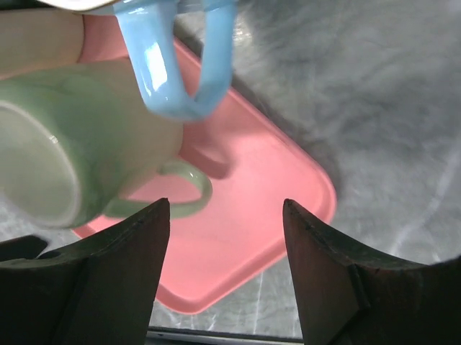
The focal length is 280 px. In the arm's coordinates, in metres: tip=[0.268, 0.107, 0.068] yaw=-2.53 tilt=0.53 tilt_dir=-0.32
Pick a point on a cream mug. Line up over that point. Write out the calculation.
Cream mug: pixel (40, 39)
Going straight down, the gripper lands at: (256, 163)
Gap right in the picture ≈ -0.121 m
Gap up in the picture ≈ 0.080 m
Picture right, in the arm's axes = (cos(yaw), sin(yaw)) = (cos(-2.53), sin(-2.53)) = (-0.819, -0.574)
Picture up, in the arm's axes = (-sin(yaw), cos(yaw)) = (0.574, -0.819)
Move = gap right × picture right + gap up × picture up = -0.121 × (-0.819, -0.574) + 0.080 × (0.574, -0.819) = (0.145, 0.004) m
Target = tip + move = (0.268, 0.107) + (0.145, 0.004) = (0.413, 0.111) m
Length of the move = √(0.145² + 0.004²) = 0.145 m
Lined up already (within 0.02 m)? 0.145 ≥ 0.02, so no
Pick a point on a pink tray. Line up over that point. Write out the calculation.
Pink tray: pixel (221, 246)
Going straight down, the gripper lands at: (256, 163)
Gap right in the picture ≈ -0.029 m
Gap up in the picture ≈ -0.082 m
Picture right, in the arm's axes = (cos(yaw), sin(yaw)) = (cos(-2.53), sin(-2.53)) = (-0.819, -0.574)
Picture up, in the arm's axes = (-sin(yaw), cos(yaw)) = (0.574, -0.819)
Move = gap right × picture right + gap up × picture up = -0.029 × (-0.819, -0.574) + (-0.082) × (0.574, -0.819) = (-0.023, 0.084) m
Target = tip + move = (0.268, 0.107) + (-0.023, 0.084) = (0.245, 0.191) m
Length of the move = √((-0.023)² + 0.084²) = 0.087 m
Lined up already (within 0.02 m)? 0.087 ≥ 0.02, so no
